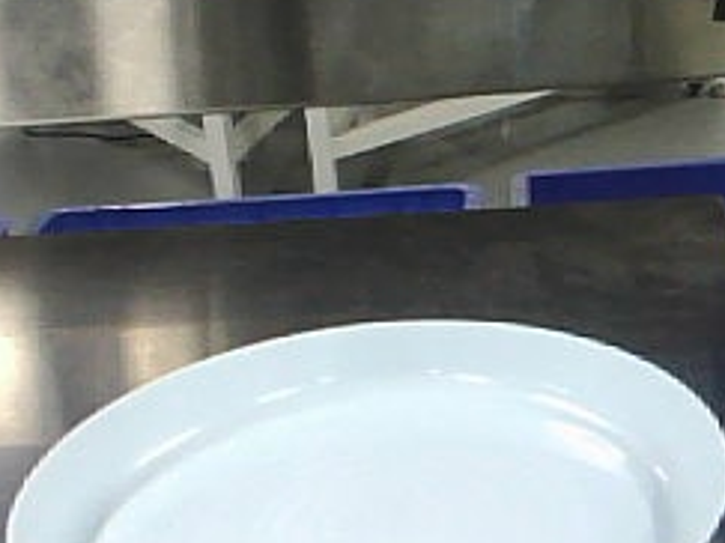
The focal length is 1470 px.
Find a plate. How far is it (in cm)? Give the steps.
Position in the image: (383, 523)
Edge pixels: (7, 542), (722, 510)
Size in the image = √((722 − 7)² + (542 − 510)²) = 716 px
Physical size ≈ 17.8 cm
Depth = focal length × physical size ÷ size in the image = 1470 × 17.8 ÷ 716 = 36.5 cm
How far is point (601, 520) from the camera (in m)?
0.385
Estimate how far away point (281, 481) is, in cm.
41.8
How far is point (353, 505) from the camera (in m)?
0.403
